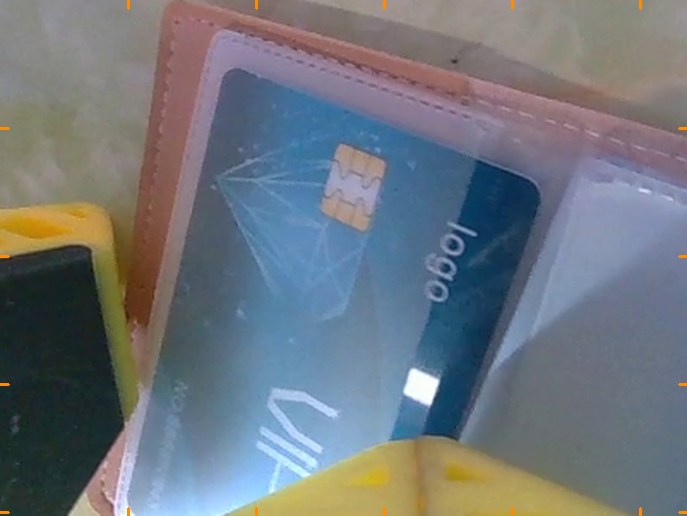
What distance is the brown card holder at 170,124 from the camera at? The brown card holder at 170,124 sits about 0.13 m away.
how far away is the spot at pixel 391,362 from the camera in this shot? 0.10 m from the camera.
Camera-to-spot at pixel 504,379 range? About 0.09 m.
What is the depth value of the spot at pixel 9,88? Looks like 0.15 m.
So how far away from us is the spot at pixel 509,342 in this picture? That's 0.09 m.
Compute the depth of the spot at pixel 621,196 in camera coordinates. That's 0.08 m.
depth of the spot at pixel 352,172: Looks like 0.10 m.
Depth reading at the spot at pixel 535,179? 0.08 m or so.
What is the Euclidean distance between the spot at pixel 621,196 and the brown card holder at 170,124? 0.08 m
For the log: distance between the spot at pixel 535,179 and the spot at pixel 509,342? About 0.02 m apart.
